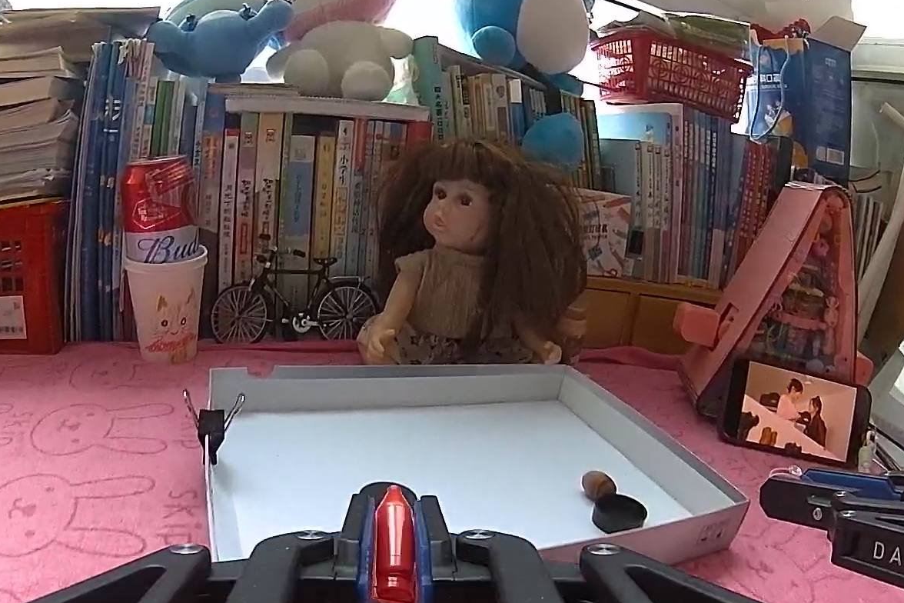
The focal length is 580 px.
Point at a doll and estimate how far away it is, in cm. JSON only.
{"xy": [480, 227], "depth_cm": 48.3}
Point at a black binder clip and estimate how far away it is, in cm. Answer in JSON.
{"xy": [211, 424], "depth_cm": 31.8}
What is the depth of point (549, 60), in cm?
59.9
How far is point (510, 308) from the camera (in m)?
0.501
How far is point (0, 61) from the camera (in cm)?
37.6
